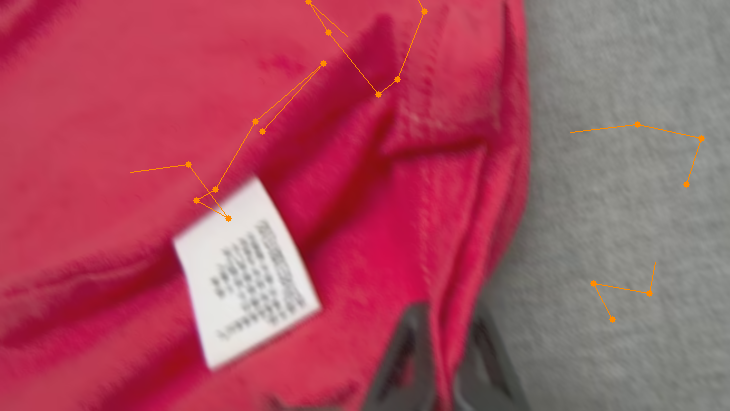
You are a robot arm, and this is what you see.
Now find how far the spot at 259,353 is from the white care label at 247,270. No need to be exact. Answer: Approximately 19 millimeters
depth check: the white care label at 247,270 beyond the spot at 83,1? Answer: Nope
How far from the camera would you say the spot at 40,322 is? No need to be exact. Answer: Approximately 166 millimeters
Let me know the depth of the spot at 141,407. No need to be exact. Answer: Approximately 146 millimeters
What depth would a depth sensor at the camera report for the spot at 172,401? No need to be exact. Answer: Approximately 141 millimeters
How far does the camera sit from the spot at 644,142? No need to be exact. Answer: Approximately 108 millimeters
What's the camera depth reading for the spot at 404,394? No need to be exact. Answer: Approximately 77 millimeters
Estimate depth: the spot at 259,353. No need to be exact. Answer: Approximately 124 millimeters
